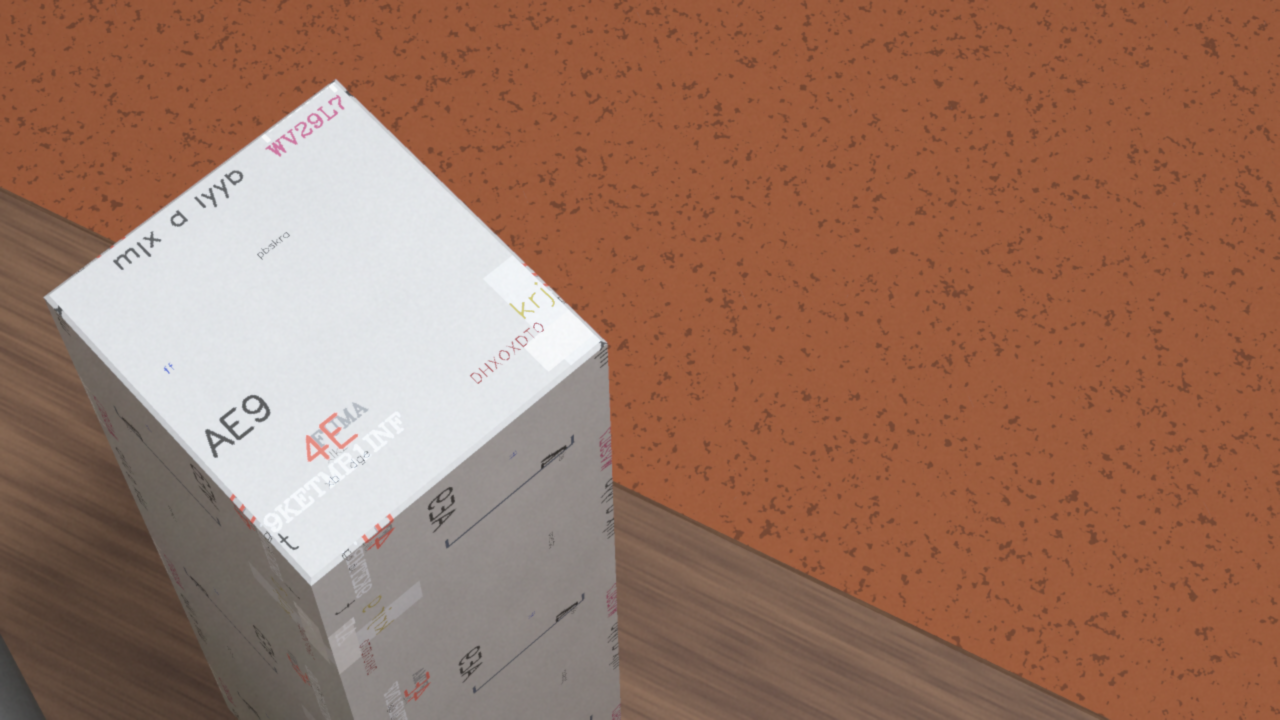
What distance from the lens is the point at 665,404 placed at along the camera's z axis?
1638mm

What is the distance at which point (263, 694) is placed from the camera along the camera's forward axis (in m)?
0.550

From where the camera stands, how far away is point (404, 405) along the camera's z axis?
0.424 m

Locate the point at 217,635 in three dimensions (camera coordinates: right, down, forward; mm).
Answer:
(-89, 58, 547)

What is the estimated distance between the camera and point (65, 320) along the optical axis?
432 mm

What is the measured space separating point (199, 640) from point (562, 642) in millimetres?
97

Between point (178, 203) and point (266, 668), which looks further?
point (266, 668)

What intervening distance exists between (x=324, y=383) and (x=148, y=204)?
51.64 inches

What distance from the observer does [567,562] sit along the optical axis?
19.46 inches

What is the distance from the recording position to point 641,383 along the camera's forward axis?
1.644 meters

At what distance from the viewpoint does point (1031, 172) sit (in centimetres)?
171.2

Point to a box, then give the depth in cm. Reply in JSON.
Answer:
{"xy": [358, 436], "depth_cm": 42.1}

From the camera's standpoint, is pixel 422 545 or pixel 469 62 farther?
pixel 469 62

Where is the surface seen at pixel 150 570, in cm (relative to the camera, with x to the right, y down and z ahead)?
(-12.1, 5.2, 63.9)

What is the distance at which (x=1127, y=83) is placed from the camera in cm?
174.3

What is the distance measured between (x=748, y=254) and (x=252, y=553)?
4.136 feet

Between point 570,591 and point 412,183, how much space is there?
0.103 metres

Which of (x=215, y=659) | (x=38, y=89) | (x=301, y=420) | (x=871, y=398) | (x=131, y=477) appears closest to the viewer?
(x=301, y=420)
